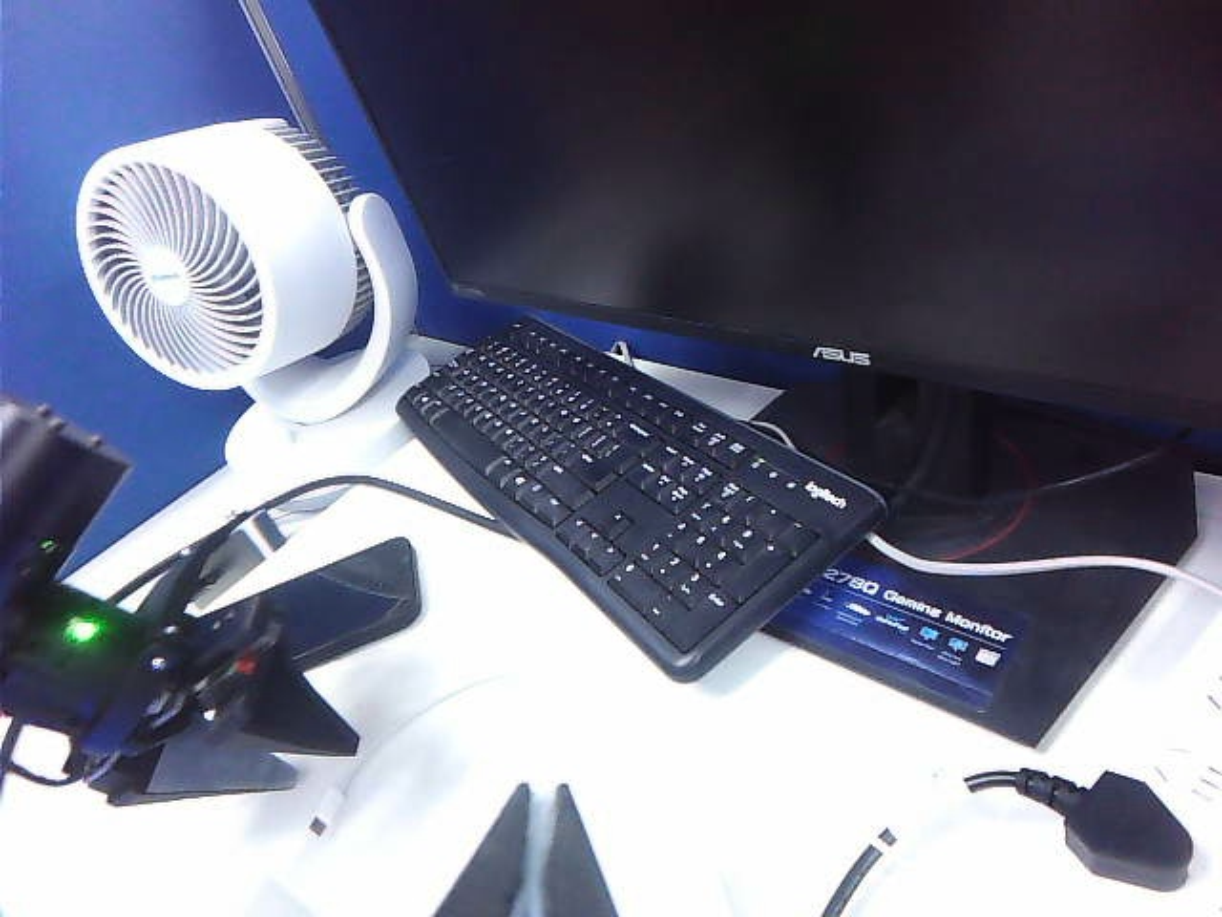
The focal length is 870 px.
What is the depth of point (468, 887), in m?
0.080
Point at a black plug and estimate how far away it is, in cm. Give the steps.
Location: (1125, 826)
Endpoints: (1073, 852), (1147, 785)
Size in the image = √((1147 − 1073)² + (852 − 785)²) = 100 px
Actual size ≈ 3.6 cm
Depth = focal length × actual size / size in the image = 870 × 3.6 / 100 = 31.3 cm
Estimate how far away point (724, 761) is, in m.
0.421
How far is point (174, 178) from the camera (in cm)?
65.0
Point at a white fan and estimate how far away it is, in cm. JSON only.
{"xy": [251, 260], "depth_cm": 66.2}
